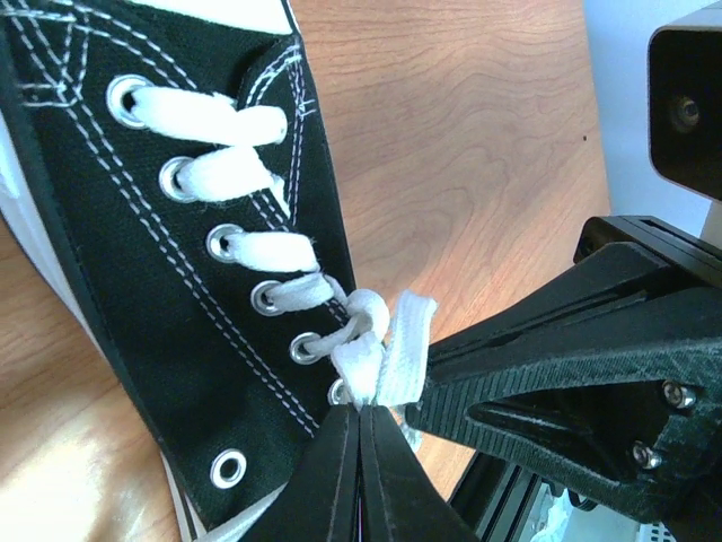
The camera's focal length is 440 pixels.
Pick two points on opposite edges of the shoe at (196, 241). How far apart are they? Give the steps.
Real size ≈ 8.1 cm
Edges: (53, 287), (337, 197)
Size in pixels = √((337 − 53)² + (287 − 197)²) = 298 px
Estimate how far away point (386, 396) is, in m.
0.09
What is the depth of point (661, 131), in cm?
11.9
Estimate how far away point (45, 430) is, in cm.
10.3
